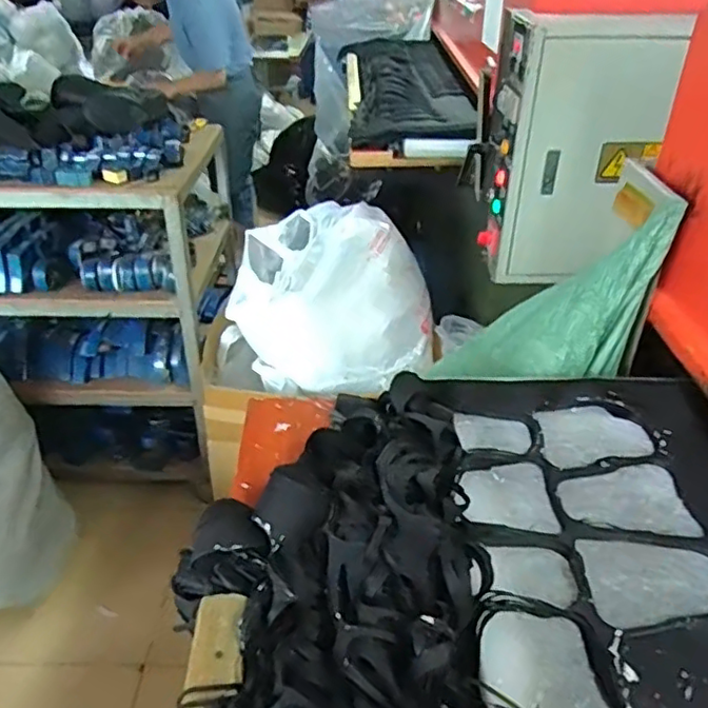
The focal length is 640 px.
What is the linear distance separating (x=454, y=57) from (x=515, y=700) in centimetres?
249.5

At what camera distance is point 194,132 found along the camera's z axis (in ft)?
5.992

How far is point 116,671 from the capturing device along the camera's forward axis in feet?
4.788

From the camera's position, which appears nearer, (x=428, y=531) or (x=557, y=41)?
(x=428, y=531)

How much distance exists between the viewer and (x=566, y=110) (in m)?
1.148

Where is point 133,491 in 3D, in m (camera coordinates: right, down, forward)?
(-0.691, 0.431, 1.995)

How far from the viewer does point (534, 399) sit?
73.8cm

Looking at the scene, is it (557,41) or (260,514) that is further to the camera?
(557,41)

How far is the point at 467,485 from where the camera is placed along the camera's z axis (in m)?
0.638

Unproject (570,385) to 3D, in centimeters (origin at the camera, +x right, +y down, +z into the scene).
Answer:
(25.5, 3.7, 75.0)

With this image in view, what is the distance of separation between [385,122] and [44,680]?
1.670 metres

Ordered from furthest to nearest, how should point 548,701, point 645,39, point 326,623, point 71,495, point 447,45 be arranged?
point 447,45, point 71,495, point 645,39, point 326,623, point 548,701

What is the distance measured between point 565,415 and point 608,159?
684mm

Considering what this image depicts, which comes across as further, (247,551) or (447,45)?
(447,45)

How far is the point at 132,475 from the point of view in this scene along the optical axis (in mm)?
2031

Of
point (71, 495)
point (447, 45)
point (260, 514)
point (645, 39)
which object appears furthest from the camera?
point (447, 45)

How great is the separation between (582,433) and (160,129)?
1.433 meters

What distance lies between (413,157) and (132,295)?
820 millimetres

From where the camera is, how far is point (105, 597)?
5.391 ft

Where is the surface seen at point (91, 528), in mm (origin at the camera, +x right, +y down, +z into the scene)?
(-772, 512, 1871)

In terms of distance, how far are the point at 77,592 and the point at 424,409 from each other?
1.373 metres

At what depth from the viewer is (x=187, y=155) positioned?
1.594m

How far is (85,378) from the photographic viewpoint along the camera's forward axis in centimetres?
180.5
